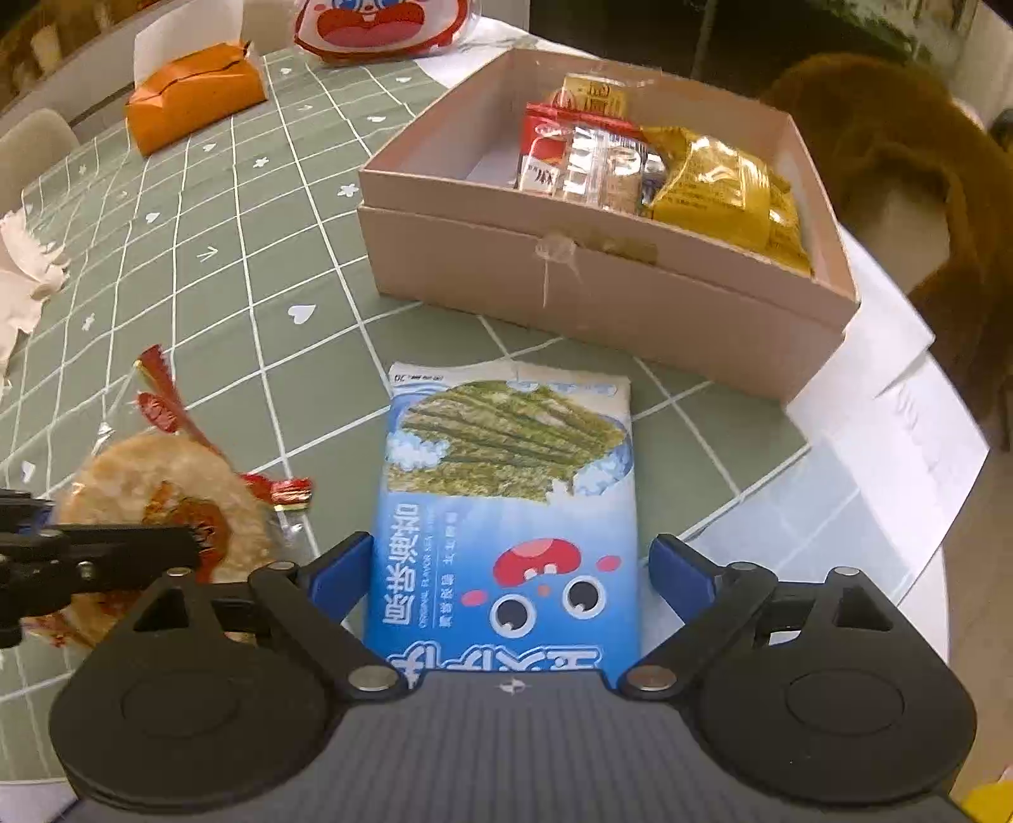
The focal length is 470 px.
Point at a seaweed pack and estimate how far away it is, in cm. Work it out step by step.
Position in the image: (513, 499)
Endpoints: (376, 515), (637, 525)
Apparent span = √((637 - 376)² + (525 - 515)²) = 261 px
Actual span ≈ 7.8 cm
Depth = focal length · actual span / apparent span = 470 · 7.8 / 261 = 14.0 cm
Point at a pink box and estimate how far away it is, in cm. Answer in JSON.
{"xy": [607, 297], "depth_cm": 17.6}
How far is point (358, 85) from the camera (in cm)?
36.2
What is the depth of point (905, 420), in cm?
19.2
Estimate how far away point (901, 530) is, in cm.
16.3
